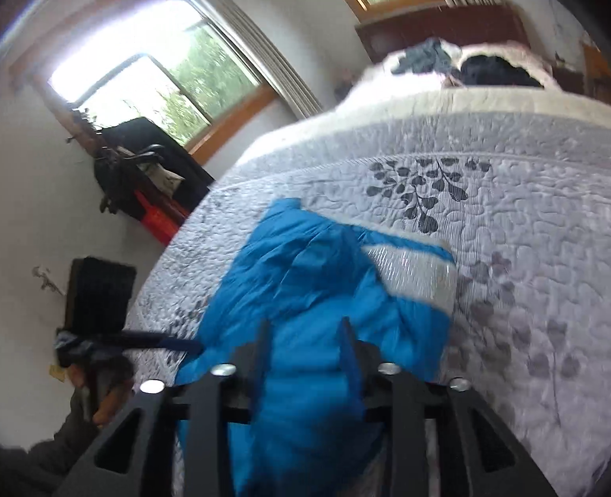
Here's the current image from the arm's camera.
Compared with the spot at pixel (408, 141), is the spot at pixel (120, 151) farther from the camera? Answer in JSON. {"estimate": true}
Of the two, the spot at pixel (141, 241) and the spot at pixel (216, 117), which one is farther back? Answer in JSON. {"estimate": "spot at pixel (216, 117)"}
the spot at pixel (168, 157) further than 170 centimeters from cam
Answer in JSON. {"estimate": false}
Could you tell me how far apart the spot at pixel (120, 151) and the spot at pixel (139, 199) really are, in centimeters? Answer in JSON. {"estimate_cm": 29.7}
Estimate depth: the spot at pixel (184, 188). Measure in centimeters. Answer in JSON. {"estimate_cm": 122.7}
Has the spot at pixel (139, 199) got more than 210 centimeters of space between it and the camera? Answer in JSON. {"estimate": false}
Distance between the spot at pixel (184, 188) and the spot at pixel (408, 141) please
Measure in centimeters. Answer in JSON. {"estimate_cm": 121.9}
